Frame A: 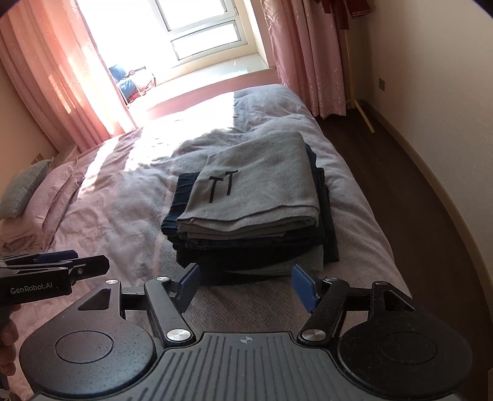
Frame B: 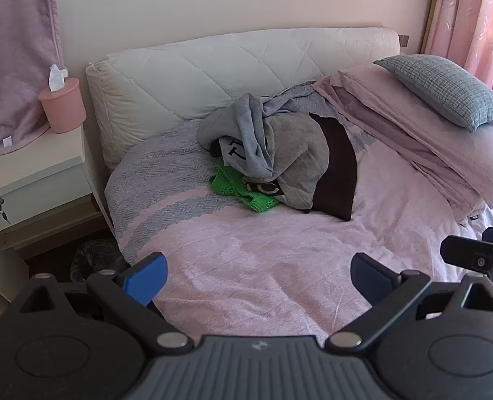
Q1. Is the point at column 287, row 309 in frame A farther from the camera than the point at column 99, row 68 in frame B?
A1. No

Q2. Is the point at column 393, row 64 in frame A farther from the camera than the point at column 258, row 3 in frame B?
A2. Yes

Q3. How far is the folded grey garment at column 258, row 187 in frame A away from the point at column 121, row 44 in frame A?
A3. About 241.1 cm

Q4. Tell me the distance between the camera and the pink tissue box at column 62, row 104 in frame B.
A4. About 68.1 cm

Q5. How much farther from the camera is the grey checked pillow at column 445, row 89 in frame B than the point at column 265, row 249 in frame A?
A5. 24.0 cm

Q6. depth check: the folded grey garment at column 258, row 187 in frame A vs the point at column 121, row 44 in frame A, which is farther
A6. The point at column 121, row 44 in frame A

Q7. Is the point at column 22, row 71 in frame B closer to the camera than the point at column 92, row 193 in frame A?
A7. Yes

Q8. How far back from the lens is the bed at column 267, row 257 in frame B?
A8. About 59.3 cm

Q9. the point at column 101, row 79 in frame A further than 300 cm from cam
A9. No

